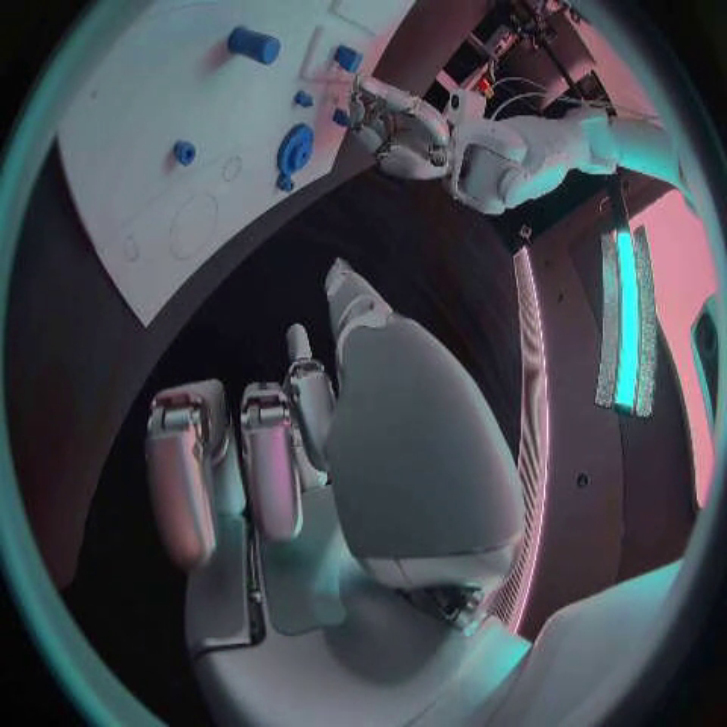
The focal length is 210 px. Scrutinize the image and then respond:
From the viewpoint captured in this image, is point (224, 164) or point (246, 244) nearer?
point (224, 164)

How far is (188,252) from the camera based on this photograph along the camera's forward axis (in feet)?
0.545

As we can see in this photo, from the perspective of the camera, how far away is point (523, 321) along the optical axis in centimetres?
162.3

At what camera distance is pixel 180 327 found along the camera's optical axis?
232mm

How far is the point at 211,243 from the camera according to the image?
195mm

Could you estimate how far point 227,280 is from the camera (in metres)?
0.293

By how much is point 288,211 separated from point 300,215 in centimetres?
5.1

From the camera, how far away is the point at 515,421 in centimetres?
119.8

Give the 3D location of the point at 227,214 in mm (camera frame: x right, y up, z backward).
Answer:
(-159, 144, -192)

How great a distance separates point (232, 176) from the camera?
0.523ft

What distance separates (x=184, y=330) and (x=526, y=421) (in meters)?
1.865

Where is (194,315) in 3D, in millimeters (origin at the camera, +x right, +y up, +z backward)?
(-255, 58, -253)

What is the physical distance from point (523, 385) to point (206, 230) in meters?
1.966

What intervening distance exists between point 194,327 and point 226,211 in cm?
15.5

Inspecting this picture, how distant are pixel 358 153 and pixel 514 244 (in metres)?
2.882

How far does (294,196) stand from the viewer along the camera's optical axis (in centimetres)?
33.1

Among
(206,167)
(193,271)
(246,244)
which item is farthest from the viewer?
(246,244)

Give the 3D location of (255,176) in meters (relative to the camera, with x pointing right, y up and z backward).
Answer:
(-0.127, 0.182, -0.191)

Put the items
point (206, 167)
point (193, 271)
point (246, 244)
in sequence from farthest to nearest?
1. point (246, 244)
2. point (193, 271)
3. point (206, 167)

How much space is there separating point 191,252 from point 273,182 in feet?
0.451

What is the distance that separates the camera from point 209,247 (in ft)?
0.648
